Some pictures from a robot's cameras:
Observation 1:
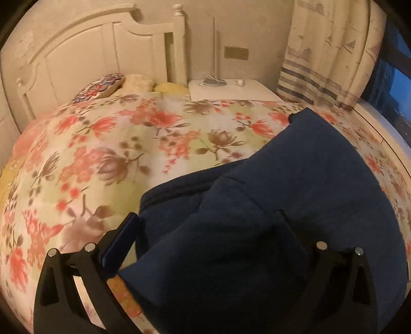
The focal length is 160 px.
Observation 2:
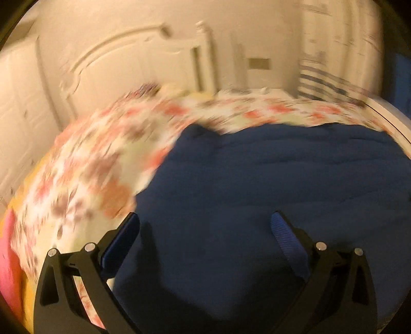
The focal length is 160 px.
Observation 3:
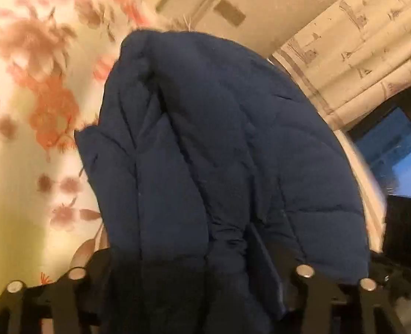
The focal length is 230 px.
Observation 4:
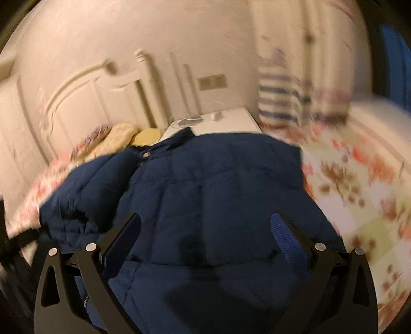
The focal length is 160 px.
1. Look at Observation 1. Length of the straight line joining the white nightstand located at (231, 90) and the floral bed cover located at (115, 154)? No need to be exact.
Around 804mm.
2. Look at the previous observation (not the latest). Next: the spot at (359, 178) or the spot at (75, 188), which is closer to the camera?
The spot at (75, 188) sits closer.
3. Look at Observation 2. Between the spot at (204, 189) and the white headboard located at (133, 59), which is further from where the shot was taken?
That's the white headboard located at (133, 59).
